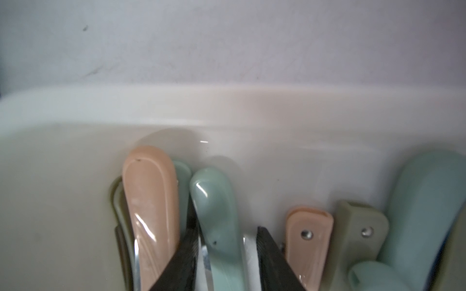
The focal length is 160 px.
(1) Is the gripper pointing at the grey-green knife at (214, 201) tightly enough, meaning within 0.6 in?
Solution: No
